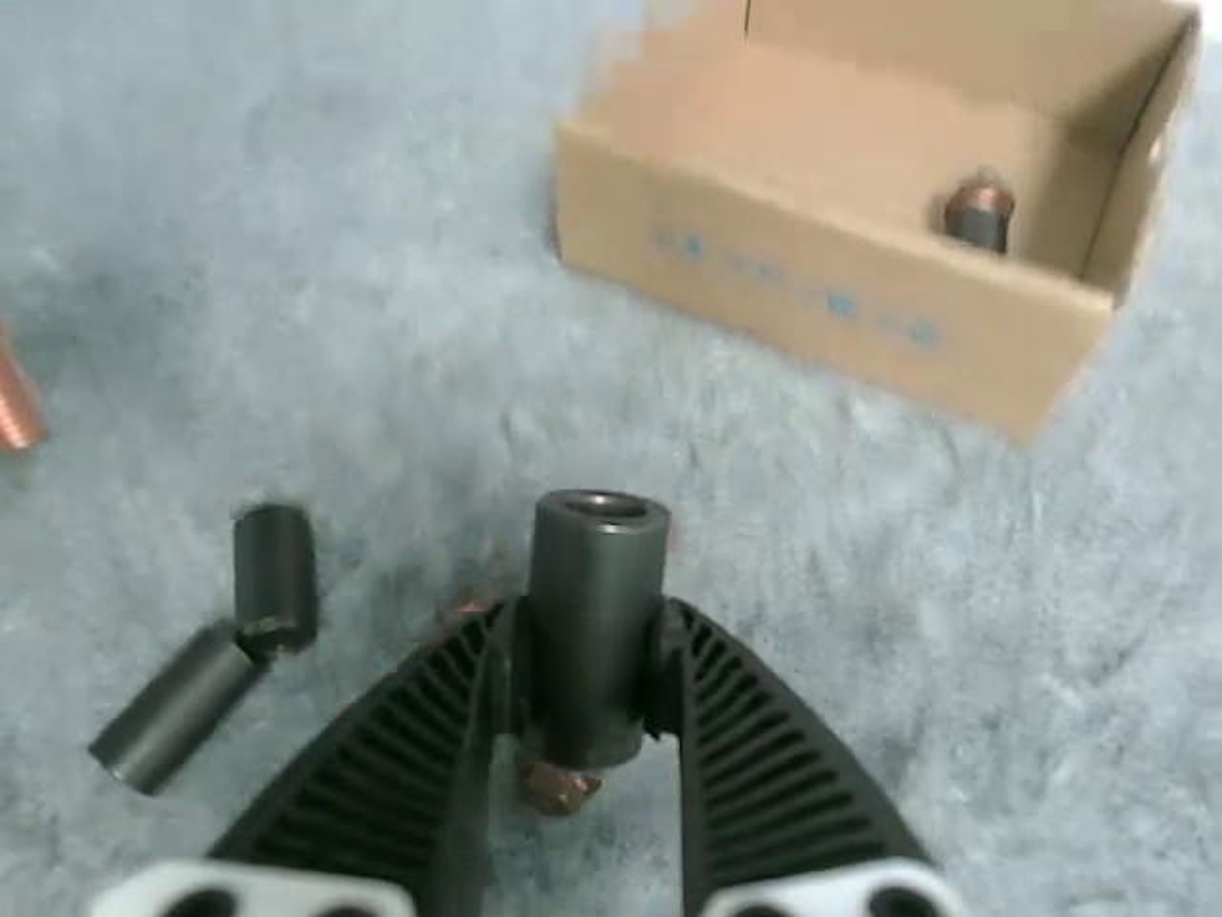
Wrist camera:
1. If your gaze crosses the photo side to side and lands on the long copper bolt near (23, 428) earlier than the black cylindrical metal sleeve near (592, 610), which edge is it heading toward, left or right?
Right
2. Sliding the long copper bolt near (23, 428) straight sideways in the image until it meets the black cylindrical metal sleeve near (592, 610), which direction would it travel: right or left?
Right
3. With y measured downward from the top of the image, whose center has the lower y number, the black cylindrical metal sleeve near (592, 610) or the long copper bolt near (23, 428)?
The long copper bolt
